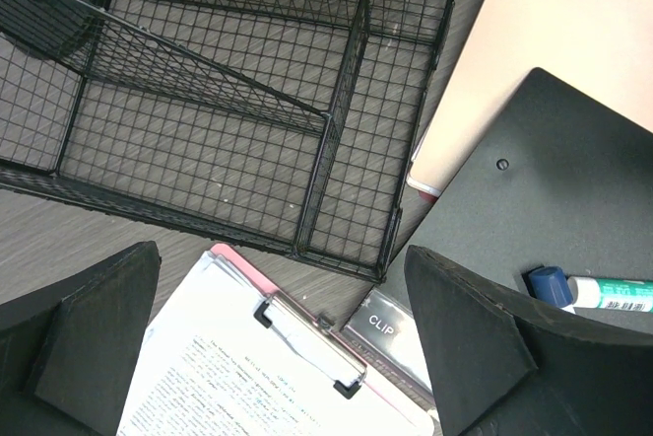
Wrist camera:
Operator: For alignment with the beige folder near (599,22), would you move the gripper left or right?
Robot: right
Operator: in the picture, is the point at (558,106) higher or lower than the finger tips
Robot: higher
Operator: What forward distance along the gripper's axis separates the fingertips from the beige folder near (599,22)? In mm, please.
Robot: 209
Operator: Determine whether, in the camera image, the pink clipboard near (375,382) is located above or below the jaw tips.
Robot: below
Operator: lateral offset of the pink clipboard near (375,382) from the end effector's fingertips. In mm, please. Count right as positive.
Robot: 69
